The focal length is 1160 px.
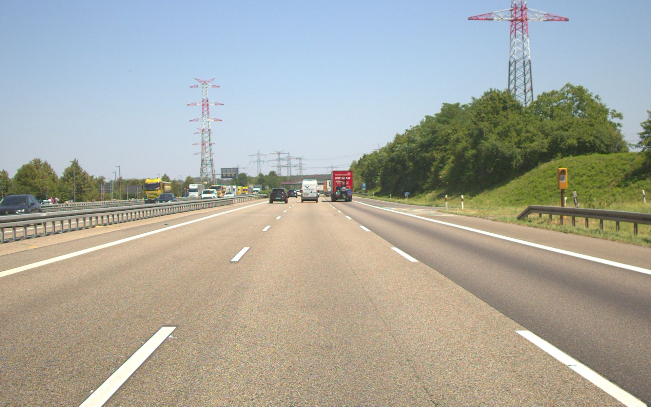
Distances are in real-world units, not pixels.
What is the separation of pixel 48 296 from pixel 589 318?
7331 mm

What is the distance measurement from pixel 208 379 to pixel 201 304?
5.80 metres

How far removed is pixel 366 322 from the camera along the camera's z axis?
13192 millimetres

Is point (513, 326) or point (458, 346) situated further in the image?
point (513, 326)

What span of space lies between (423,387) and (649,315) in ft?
19.2

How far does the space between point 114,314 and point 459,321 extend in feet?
13.3

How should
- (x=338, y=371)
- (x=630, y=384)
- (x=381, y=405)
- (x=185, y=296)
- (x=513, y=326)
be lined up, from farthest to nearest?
1. (x=185, y=296)
2. (x=513, y=326)
3. (x=338, y=371)
4. (x=630, y=384)
5. (x=381, y=405)

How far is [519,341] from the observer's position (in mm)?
11601

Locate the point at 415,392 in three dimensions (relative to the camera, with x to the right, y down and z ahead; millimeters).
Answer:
(697, 1447, 8738)

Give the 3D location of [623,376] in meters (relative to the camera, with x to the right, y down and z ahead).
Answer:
(2.44, 1.43, 9.47)

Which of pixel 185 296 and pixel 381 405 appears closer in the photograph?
pixel 381 405

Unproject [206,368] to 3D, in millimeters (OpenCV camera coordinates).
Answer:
(-984, 1420, 9802)

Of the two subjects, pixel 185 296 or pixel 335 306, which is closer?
pixel 335 306

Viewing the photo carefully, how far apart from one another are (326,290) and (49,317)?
502cm

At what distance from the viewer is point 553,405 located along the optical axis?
8.15m

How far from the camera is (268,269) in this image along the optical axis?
21.5 metres

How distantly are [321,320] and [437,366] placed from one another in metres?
3.67

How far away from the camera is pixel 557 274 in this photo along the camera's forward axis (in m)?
20.4

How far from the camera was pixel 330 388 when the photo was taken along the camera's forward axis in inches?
349

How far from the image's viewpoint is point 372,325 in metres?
13.0

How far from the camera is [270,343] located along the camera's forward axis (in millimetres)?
11379

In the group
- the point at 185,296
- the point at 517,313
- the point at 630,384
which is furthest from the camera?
the point at 185,296

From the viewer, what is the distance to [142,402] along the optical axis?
8.21 metres
